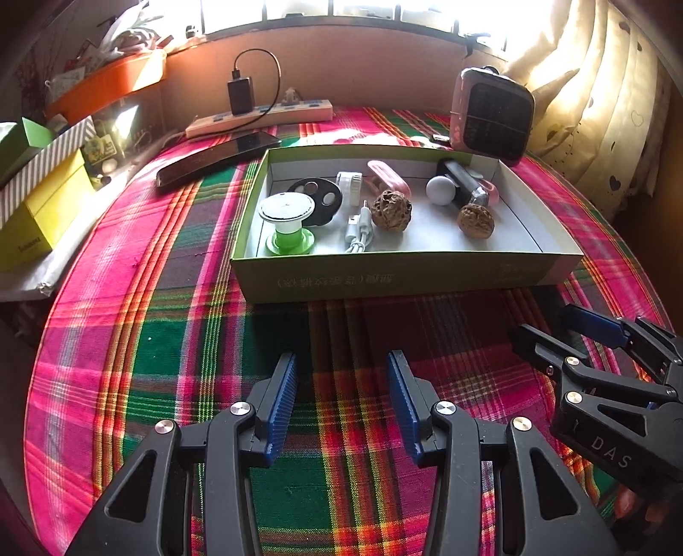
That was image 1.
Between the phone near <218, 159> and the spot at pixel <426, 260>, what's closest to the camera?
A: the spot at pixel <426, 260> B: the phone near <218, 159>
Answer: A
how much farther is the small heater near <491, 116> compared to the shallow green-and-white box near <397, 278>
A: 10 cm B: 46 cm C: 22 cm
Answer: A
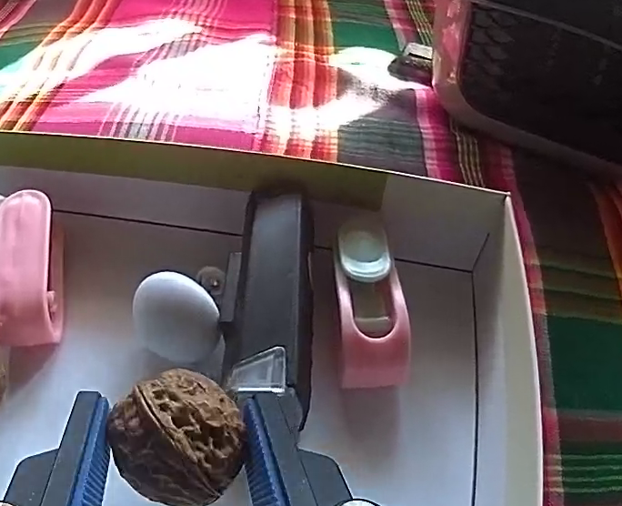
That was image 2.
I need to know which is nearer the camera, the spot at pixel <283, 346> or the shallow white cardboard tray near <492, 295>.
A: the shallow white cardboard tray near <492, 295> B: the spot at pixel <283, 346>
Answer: B
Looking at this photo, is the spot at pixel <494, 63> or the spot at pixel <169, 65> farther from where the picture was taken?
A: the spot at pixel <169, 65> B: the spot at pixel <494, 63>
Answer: A
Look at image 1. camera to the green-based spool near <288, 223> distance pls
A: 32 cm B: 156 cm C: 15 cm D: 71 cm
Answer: C
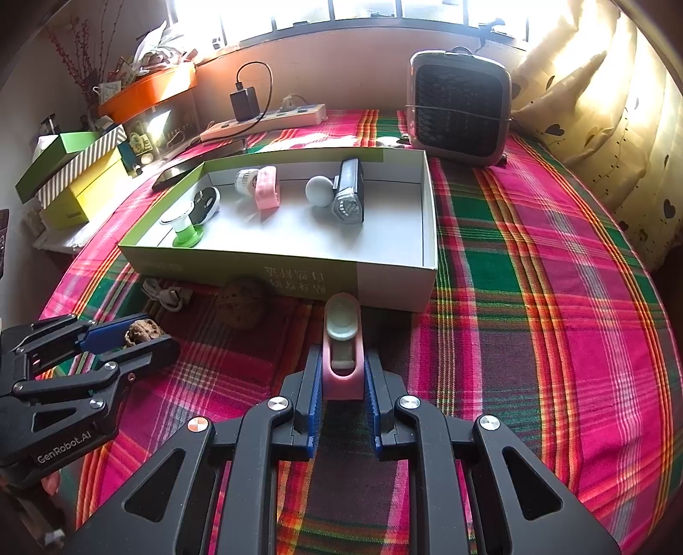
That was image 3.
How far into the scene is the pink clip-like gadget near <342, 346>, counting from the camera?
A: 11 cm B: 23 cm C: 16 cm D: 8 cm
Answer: A
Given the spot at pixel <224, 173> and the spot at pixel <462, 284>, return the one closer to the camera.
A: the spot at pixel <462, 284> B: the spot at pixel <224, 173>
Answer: A
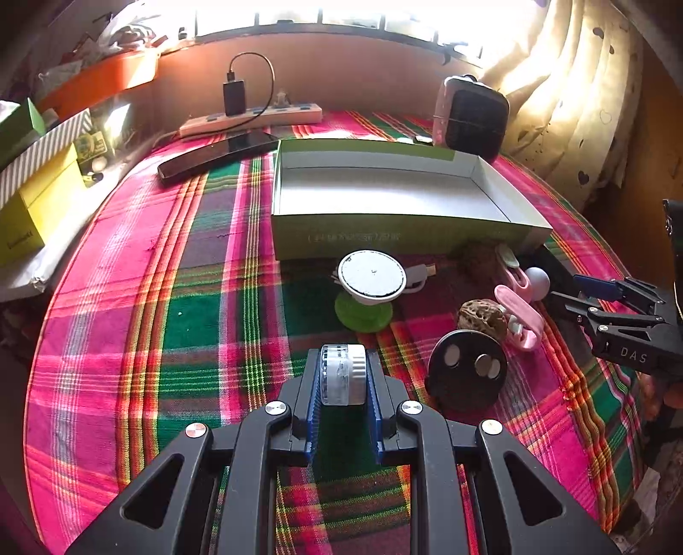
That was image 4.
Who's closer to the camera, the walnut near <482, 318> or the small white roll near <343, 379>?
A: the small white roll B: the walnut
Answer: A
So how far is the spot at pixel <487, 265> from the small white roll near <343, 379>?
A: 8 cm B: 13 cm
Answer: B
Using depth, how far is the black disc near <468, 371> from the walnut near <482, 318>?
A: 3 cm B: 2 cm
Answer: A
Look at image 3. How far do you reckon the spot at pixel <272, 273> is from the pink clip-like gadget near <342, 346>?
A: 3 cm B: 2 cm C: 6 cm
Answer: C
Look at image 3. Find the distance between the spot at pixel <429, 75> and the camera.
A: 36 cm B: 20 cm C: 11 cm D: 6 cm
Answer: B
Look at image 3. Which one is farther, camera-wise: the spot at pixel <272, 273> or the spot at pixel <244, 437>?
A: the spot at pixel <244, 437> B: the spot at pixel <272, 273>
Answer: B
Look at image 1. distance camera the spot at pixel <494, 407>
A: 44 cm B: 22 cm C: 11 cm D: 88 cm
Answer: C
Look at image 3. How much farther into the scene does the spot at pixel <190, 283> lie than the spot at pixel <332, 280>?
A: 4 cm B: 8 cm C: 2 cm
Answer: A
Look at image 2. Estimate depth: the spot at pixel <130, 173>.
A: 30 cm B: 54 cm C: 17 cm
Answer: C
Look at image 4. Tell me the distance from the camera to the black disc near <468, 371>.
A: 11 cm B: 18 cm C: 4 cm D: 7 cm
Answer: A
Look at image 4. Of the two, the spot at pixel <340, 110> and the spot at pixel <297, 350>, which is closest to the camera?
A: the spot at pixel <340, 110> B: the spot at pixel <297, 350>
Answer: B
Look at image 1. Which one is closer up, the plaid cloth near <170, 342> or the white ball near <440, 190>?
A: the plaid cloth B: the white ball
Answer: A
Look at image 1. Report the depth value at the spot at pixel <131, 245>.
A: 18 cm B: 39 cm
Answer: A
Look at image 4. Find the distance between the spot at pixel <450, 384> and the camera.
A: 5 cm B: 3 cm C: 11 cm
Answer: C
